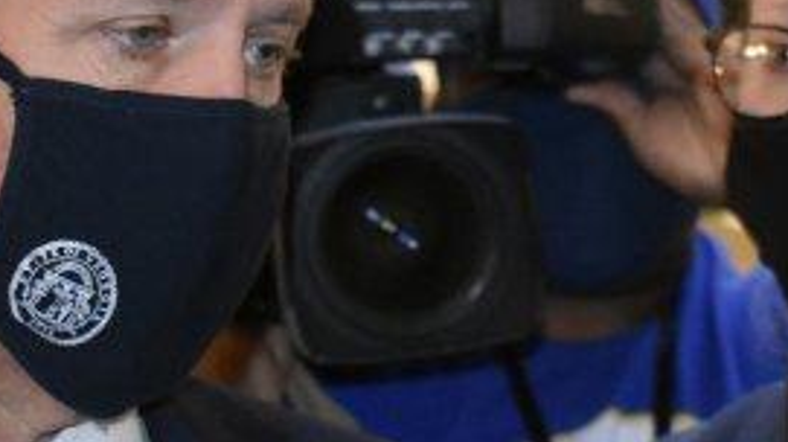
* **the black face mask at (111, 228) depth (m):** 1.37
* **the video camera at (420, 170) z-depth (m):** 1.75
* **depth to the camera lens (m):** 1.73
